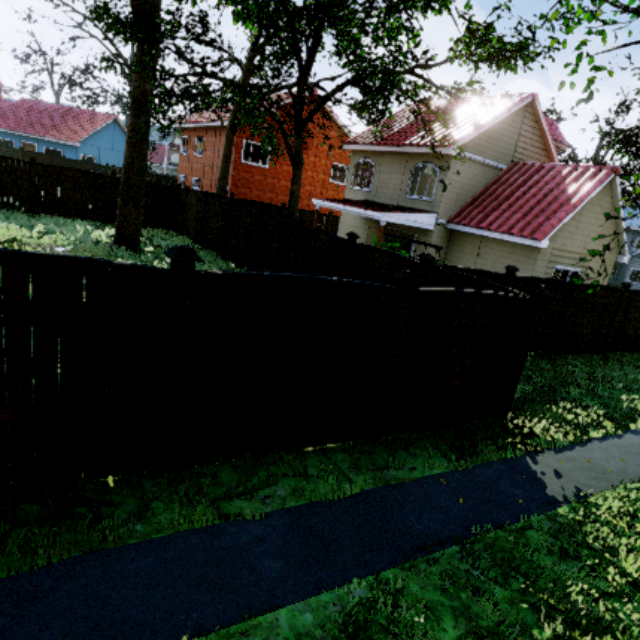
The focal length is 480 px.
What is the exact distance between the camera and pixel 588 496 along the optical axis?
6643 mm

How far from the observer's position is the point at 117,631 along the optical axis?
3559mm

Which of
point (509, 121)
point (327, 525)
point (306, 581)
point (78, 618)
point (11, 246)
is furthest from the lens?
point (509, 121)

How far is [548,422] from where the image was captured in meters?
8.78

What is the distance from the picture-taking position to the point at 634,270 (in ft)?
150

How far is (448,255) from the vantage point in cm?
2303

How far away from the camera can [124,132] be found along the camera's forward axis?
5305 cm

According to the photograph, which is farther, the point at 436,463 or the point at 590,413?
the point at 590,413

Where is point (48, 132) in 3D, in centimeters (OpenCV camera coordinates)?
(-2477, -1698, 4784)

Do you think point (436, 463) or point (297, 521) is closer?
point (297, 521)

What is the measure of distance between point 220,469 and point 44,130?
5213 cm

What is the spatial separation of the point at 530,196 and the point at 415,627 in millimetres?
20273

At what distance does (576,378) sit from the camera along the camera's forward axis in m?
12.4

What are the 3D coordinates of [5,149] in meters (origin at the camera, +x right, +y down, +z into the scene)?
(-26.05, -13.88, 43.41)

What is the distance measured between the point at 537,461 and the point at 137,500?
19.9 ft

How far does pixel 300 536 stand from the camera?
4.91m

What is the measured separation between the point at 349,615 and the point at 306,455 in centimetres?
263

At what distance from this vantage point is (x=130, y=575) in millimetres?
4110

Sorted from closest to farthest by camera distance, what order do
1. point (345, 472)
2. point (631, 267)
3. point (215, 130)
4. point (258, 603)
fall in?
point (258, 603) < point (345, 472) < point (215, 130) < point (631, 267)

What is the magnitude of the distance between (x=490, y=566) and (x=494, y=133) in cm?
2184

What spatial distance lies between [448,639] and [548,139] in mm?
25391

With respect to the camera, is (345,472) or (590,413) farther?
(590,413)

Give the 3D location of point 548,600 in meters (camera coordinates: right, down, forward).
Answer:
(2.37, 2.91, 4.53)
